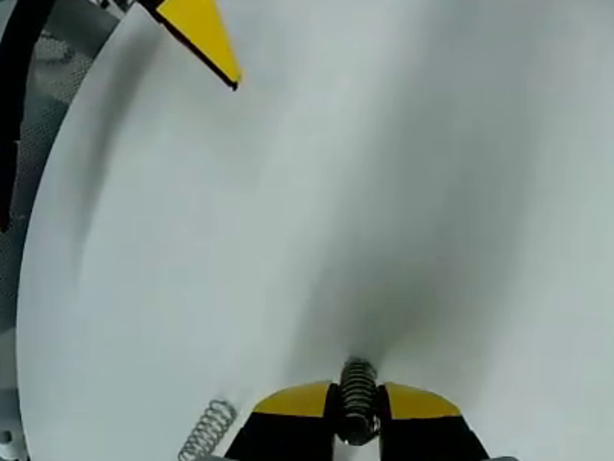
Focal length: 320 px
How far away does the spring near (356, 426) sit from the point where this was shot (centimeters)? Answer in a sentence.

It's roughly 8.4 cm from the lens.

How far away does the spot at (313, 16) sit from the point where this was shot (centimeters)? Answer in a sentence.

It's roughly 17.5 cm from the lens.

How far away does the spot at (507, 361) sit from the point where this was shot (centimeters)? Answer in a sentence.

It's roughly 12.7 cm from the lens.

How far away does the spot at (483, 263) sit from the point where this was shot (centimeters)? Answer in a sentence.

It's roughly 13.7 cm from the lens.

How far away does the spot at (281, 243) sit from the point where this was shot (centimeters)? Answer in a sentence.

It's roughly 15.6 cm from the lens.

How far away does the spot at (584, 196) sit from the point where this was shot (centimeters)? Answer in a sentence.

It's roughly 12.9 cm from the lens.

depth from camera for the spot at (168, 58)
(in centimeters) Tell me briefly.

About 19.2 cm from the camera.

